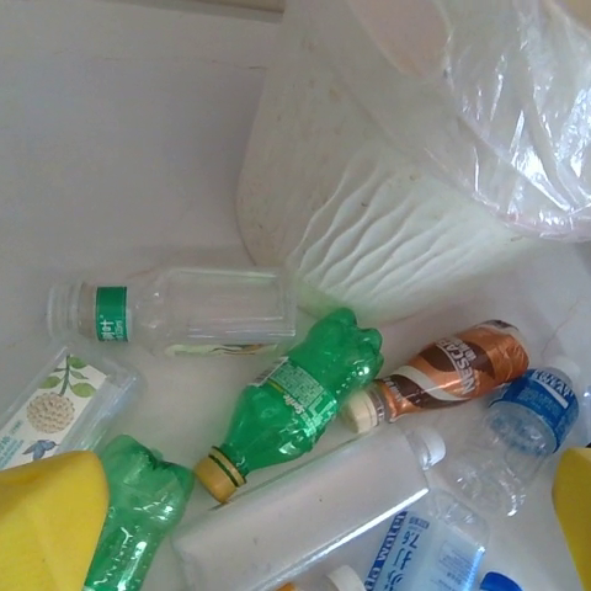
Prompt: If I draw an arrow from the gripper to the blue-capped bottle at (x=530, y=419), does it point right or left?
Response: right

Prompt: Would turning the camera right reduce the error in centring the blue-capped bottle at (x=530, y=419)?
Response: yes

